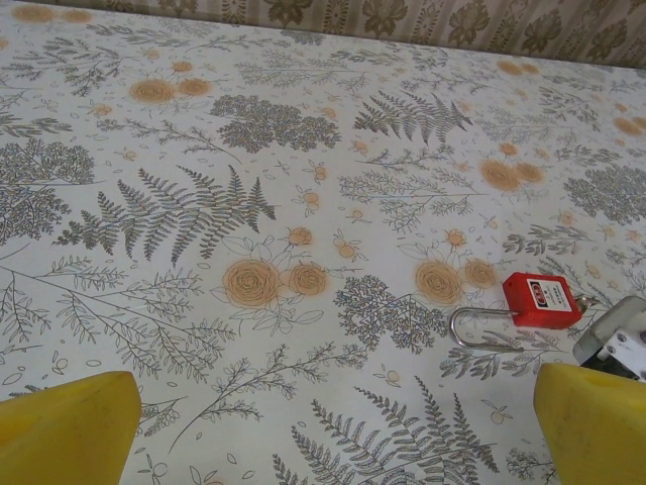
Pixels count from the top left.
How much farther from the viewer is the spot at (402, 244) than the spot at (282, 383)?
8.9 centimetres
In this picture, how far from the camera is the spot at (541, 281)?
31.0 centimetres
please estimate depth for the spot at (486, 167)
42.2 centimetres
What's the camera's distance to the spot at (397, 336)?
27.9 centimetres
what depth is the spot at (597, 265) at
36.5 centimetres
